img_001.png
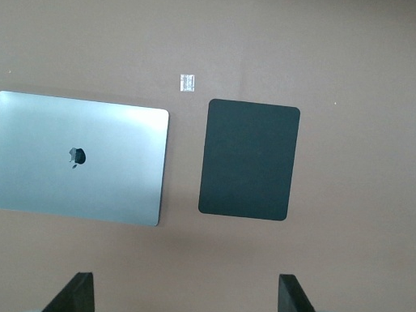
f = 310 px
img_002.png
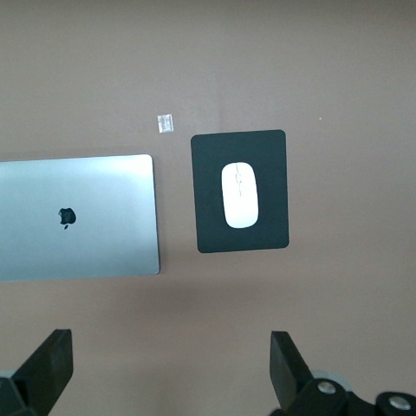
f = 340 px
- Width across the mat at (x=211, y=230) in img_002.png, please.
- 6.4 inches
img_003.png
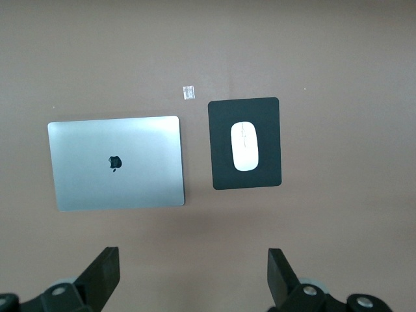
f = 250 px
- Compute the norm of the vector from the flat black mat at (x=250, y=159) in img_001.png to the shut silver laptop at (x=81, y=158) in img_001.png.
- 11.9 inches
